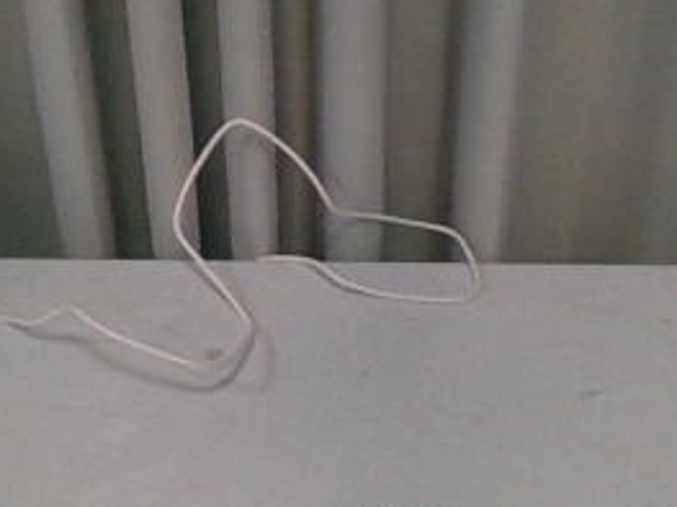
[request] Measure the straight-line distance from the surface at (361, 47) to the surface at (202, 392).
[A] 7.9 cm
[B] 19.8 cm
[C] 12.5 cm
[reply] B
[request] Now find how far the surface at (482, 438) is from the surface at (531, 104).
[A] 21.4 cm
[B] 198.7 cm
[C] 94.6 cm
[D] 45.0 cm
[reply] A
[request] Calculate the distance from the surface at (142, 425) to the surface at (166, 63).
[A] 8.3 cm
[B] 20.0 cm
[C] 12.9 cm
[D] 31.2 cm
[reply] B
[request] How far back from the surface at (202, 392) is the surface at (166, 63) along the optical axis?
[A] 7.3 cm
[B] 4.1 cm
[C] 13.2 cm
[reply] A
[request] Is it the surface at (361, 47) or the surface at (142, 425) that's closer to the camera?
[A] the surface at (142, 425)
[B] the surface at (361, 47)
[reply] A
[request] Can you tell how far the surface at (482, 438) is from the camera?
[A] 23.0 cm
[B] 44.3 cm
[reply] B
